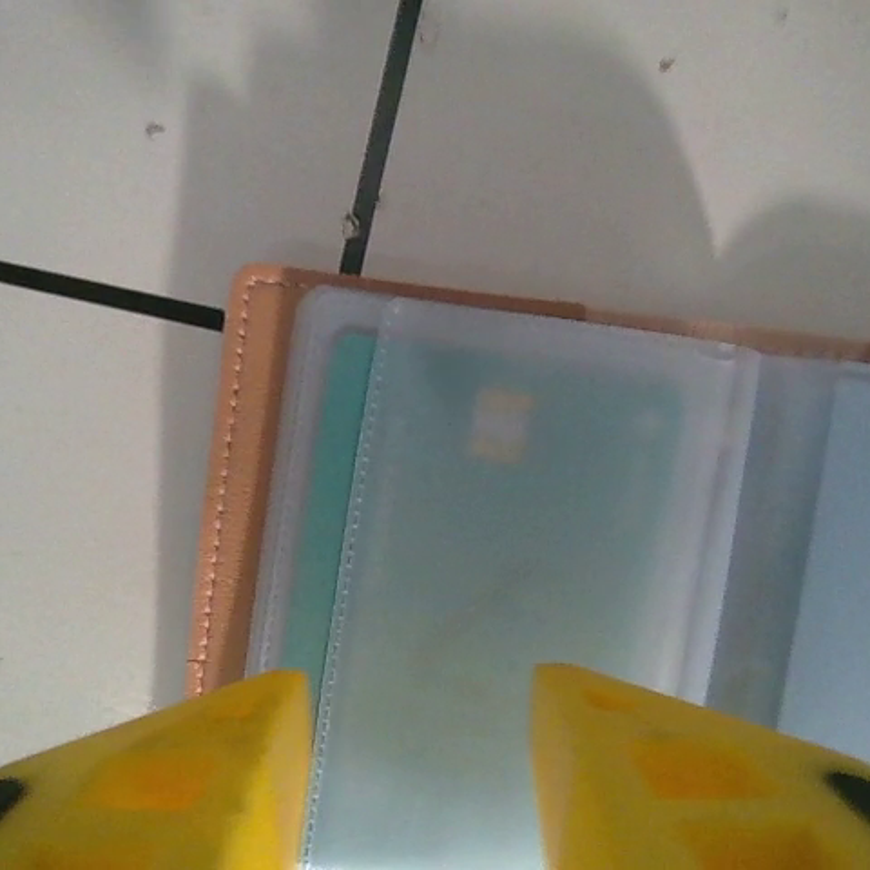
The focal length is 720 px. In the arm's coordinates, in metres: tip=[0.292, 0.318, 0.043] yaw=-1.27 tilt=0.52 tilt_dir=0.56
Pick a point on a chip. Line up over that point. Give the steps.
Chip: at (501, 426)
Where the gripper would land: (436, 662)
Error right in the picture ~ 0.011 m
Error up in the picture ~ 0.038 m
Picture right, in the arm's axes = (cos(yaw), sin(yaw)) = (cos(-1.27), sin(-1.27)) = (0.296, -0.955)
Picture up, in the arm's axes = (-sin(yaw), cos(yaw)) = (0.955, 0.296)
Move = error right * picture right + error up * picture up = 0.011 * (0.296, -0.955) + 0.038 * (0.955, 0.296) = (0.040, 0.001) m
Goal = tip + move = (0.292, 0.318) + (0.040, 0.001) = (0.332, 0.319) m
Length of the move = sqrt(0.040**2 + 0.001**2) = 0.040 m
Lined up to begin with (within 0.02 m)? 0.040 >= 0.02, so no
